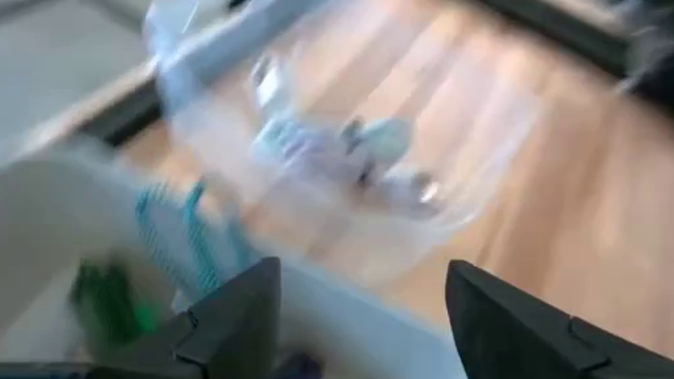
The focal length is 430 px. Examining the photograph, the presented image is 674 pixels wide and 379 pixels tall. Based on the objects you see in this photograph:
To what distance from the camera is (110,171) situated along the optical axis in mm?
169

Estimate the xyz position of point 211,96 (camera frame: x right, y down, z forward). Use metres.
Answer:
(-0.078, -0.057, 0.265)

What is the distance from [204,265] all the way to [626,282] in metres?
0.269

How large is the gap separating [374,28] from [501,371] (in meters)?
0.337

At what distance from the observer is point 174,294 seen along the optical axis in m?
0.188

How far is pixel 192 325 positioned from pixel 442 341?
0.117 meters

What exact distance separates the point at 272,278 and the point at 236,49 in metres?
0.239

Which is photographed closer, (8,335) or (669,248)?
(8,335)

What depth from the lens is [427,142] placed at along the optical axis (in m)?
0.306

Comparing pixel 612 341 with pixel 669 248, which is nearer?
pixel 612 341

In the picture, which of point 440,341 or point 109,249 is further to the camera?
point 109,249

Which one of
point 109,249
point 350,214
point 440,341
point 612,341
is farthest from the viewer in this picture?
point 350,214

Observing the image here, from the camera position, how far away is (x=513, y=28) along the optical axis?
44.0 centimetres

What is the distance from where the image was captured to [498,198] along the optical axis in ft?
0.966

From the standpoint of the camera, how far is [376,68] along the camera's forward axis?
1.111 ft

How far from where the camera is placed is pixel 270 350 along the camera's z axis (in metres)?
0.094

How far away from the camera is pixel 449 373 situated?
0.164 meters

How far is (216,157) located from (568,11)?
0.444 meters

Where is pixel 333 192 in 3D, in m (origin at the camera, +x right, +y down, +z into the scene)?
(-0.003, 0.002, 0.256)

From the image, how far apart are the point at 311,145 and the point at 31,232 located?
0.156 meters

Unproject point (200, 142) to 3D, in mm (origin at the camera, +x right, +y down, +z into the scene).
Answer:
(-80, -27, 251)

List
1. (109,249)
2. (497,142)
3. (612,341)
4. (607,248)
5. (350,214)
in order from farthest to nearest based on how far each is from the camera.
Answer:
(497,142)
(607,248)
(350,214)
(109,249)
(612,341)

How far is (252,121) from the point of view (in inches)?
10.58
